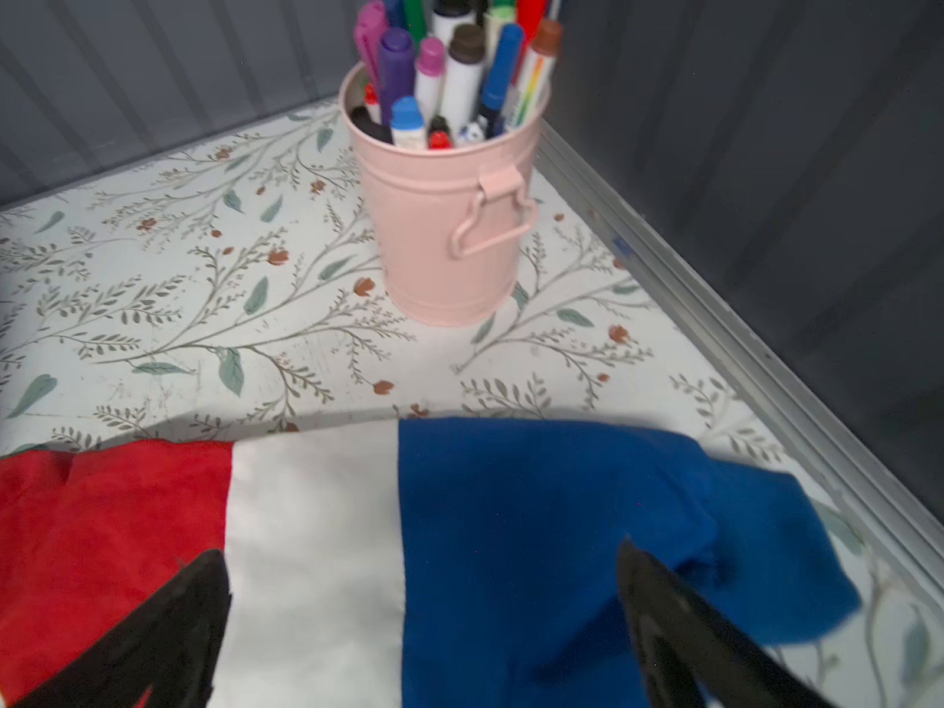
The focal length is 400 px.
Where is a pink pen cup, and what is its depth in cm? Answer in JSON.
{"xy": [453, 210], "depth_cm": 18.0}
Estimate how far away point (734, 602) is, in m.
0.15
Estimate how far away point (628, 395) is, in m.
0.23
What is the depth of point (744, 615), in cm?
15.3
